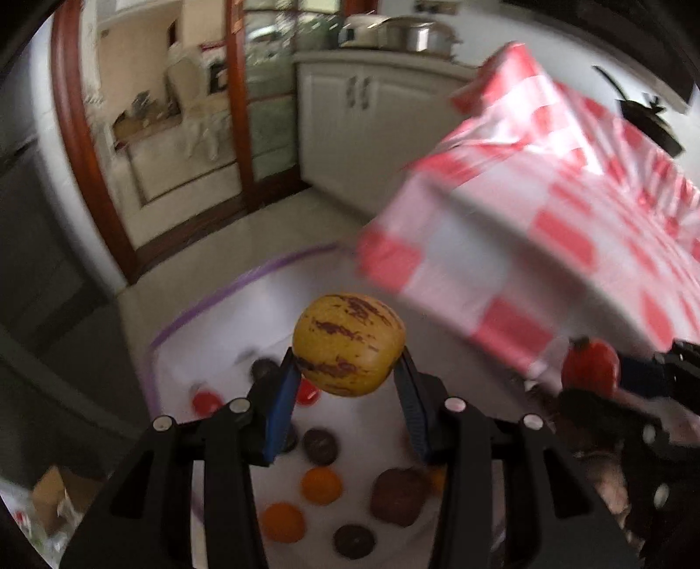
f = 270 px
- Give me the depth of pixel column 229, row 222. I need it in millimeters. A rough figure will do.
- Roughly 1293 millimeters
- what is distance of pixel column 352, row 219 to the camera
I need it in millimeters. A rough figure will do.
- Roughly 1325 millimeters
- Work out whether pixel column 216, row 284 or pixel column 174, row 173 is the more distant one.
- Pixel column 174, row 173
- Of pixel column 391, row 433 and pixel column 260, row 420, which sits deeper in the scene?
- Pixel column 391, row 433
